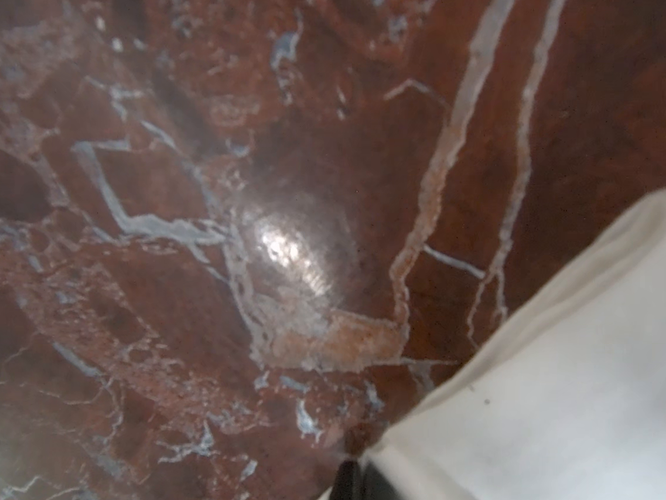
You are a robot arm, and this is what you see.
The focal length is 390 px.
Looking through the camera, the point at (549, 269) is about 7.0 cm away.
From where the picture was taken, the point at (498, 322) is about 7.5 cm away.
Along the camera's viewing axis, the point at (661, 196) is 6.1 cm out.
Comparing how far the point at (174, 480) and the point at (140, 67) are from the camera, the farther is the point at (174, 480).
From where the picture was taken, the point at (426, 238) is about 7.3 cm away.
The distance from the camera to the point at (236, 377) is 9.5 cm.
